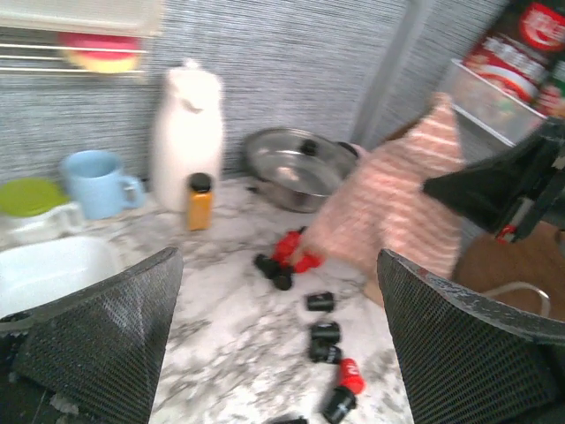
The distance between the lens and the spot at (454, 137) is 32.0 cm.
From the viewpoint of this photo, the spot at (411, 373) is 10.9 cm away.
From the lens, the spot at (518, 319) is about 7.4 cm away.
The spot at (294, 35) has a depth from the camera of 72.9 cm.
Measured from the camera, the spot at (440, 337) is 8.9 cm away.
